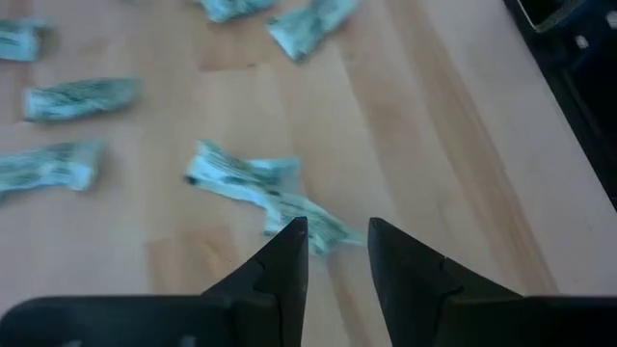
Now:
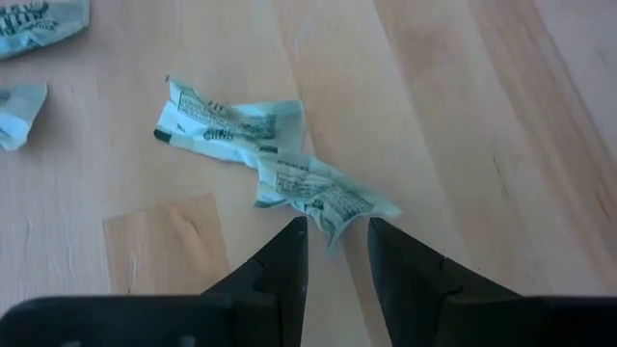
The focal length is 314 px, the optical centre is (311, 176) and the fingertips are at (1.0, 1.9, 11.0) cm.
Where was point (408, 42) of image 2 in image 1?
[375, 114]
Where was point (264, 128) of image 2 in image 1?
[270, 177]
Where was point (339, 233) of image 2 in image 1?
[325, 256]
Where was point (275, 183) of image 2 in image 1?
[279, 218]
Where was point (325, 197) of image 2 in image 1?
[315, 228]
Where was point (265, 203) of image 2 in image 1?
[271, 233]
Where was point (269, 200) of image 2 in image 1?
[274, 230]
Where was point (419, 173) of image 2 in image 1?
[383, 211]
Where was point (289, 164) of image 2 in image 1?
[289, 204]
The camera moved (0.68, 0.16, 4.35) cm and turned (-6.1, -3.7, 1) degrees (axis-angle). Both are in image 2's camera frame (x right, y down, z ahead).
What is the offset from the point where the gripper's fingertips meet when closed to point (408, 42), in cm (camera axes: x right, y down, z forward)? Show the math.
In image 1: (375, 114)
Lens distortion: small
Corrected for the turn = (375, 114) rotated by (6.1, 3.7, -1) degrees = (397, 76)
Shift in y = 76 - 42 = 34 px
Pixels from centre = 76 - 176 = -100 px
Depth = (focal length * move down - pixels from centre * move ahead) / shift = (314 * 0.16 - (-100) * 4.35) / 34 = (50.24 - (-435)) / 34 = 485.24 / 34 = 14.3 cm
Right of the camera = (x - centre x) * depth / focal length = (408 - 311) * 14.3 / 314 = 4.4 cm
Down from the camera = (y - centre y) * depth / focal length = (42 - 176) * 14.3 / 314 = -6.1 cm
From the fingertips = (right, down, depth) - fingertips = (4.4, -6.1, 14.3) - (1.0, 1.9, 11.0) = (3.4, -8.0, 3.3) cm
Is that point where the fingertips would close? no
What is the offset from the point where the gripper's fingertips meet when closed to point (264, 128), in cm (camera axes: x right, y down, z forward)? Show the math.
In image 1: (270, 177)
Lens distortion: small
Corrected for the turn = (270, 177) rotated by (6.1, 3.7, -1) degrees = (290, 144)
Shift in x = 290 - 264 = 26 px
Pixels from centre = 290 - 311 = -21 px
Depth = (focal length * move right - pixels from centre * move ahead) / shift = (314 * 0.68 - (-21) * 4.35) / 26 = (213.52 - (-91.35)) / 26 = 304.87 / 26 = 11.7 cm
Right of the camera = (x - centre x) * depth / focal length = (264 - 311) * 11.7 / 314 = -1.8 cm
Down from the camera = (y - centre y) * depth / focal length = (128 - 176) * 11.7 / 314 = -1.8 cm
From the fingertips = (right, down, depth) - fingertips = (-1.8, -1.8, 11.7) - (1.0, 1.9, 11.0) = (-2.8, -3.7, 0.7) cm
Is that point where the fingertips would close? no
